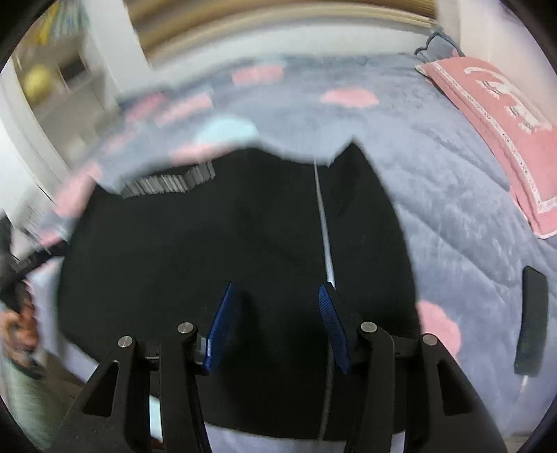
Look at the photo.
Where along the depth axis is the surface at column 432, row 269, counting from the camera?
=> Estimated at 0.201 m.
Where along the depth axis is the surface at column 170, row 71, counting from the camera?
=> Estimated at 0.788 m.
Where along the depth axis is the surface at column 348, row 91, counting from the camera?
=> Estimated at 0.493 m.
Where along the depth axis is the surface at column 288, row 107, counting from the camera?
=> Estimated at 0.488 m.
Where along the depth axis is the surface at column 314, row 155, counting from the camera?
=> Estimated at 0.365 m.
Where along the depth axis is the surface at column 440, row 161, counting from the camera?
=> Estimated at 0.292 m.
